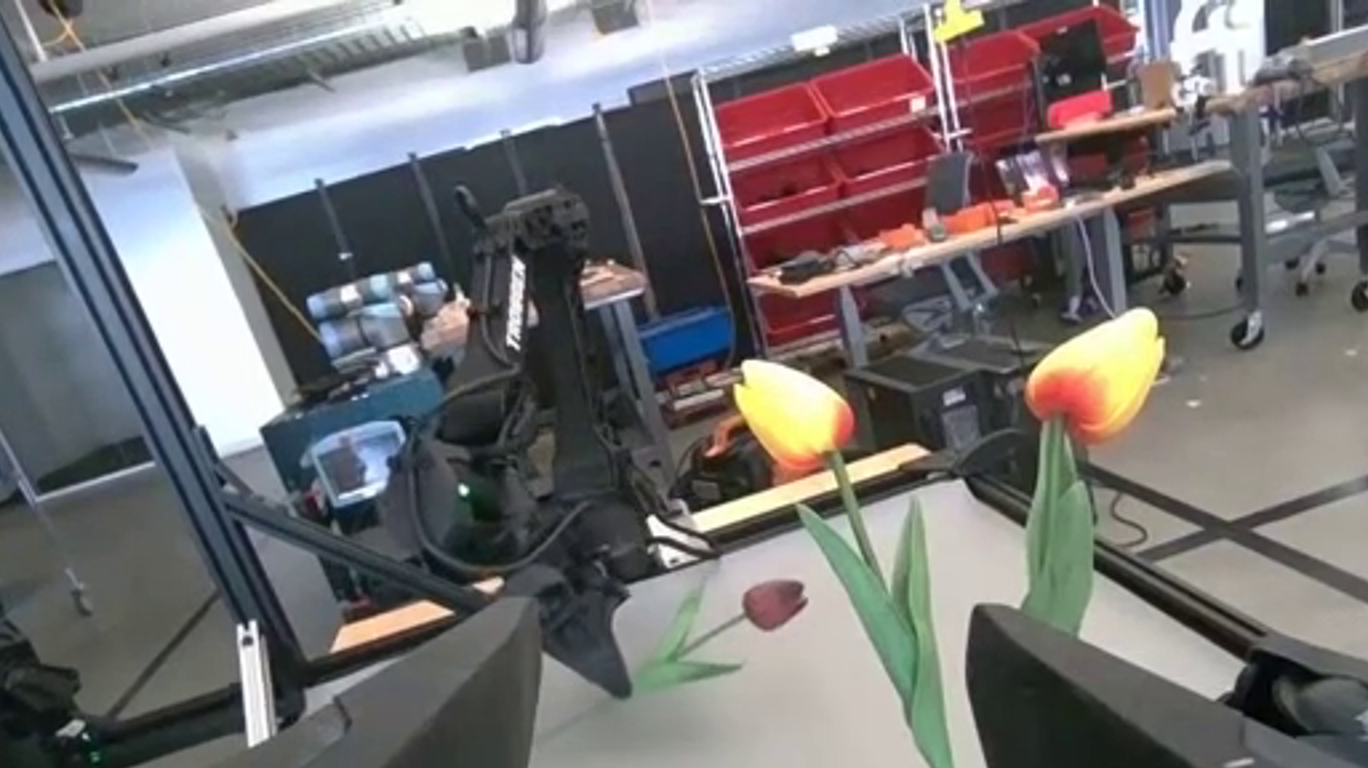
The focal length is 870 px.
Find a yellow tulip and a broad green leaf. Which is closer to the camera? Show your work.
Yellow tulip: pixel (1089, 385), depth ≈ 26.1 cm
Broad green leaf: pixel (681, 670), depth ≈ 73.0 cm
Comparison: 26.1 < 73.0
Closer to the camera: yellow tulip
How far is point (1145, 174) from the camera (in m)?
3.389
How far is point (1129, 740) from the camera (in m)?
0.075
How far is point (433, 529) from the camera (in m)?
0.609
